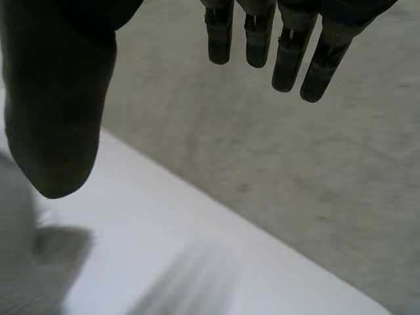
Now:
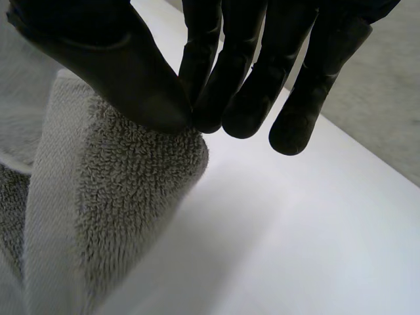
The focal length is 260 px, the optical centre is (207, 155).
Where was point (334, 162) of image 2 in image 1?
[264, 275]
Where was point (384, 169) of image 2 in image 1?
[308, 267]
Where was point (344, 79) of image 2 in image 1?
[256, 184]
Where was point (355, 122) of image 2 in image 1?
[273, 222]
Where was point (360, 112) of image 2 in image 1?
[276, 213]
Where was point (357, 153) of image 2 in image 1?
[282, 256]
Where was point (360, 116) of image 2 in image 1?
[276, 216]
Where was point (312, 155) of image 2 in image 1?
[242, 273]
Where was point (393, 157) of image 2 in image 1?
[312, 252]
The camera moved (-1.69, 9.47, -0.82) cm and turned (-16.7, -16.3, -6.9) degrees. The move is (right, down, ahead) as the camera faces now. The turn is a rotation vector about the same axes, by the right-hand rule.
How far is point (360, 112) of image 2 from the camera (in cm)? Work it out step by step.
In image 1: (276, 213)
Lens distortion: small
With the camera's turn undone = (276, 213) rotated by (16.7, 16.3, 6.9) degrees = (357, 152)
Parallax in y = 152 − 112 = 40 px
Pixels from centre = 152 − 155 = -3 px
Depth = (focal length × move down − pixels from centre × move ahead) / parallax = (260 × 9.47 − (-3) × (-0.82)) / 40 = (2462.2 − 2.46) / 40 = 2459.74 / 40 = 61.5 cm
